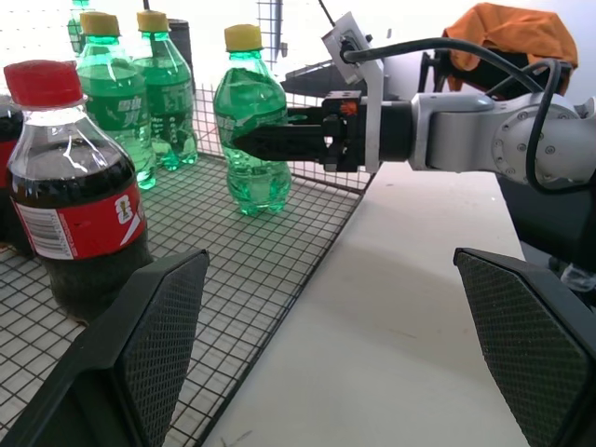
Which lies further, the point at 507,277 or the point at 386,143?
the point at 386,143

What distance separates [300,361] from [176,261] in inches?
6.59

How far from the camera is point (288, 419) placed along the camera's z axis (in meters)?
0.201

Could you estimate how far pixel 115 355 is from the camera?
0.189 ft

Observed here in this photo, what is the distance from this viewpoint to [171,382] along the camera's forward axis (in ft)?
0.245

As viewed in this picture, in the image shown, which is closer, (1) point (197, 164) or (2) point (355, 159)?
(2) point (355, 159)

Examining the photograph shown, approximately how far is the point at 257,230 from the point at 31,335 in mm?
186

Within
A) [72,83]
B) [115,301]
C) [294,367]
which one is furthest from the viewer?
[294,367]

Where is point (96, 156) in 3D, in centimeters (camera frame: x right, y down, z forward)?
(-10.5, -3.6, 19.1)

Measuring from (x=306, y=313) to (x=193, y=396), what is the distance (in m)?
0.093

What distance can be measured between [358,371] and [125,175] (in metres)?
0.180

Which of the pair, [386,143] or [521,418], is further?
[386,143]

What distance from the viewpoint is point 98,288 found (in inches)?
8.36

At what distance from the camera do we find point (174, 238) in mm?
327

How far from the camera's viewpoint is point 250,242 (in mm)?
329

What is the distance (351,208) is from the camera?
15.03 inches

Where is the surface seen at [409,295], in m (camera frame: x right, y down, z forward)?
(0.086, 0.055, 0.284)

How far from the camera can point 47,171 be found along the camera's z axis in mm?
179

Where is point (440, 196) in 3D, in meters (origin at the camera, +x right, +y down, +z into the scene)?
(0.163, -0.033, 0.421)

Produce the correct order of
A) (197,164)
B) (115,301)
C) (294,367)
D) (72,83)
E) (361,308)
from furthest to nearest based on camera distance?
1. (197,164)
2. (361,308)
3. (294,367)
4. (72,83)
5. (115,301)

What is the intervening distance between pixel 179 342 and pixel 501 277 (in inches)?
2.83

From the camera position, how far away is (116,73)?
0.311 metres

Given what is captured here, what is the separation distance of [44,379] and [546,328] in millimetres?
253
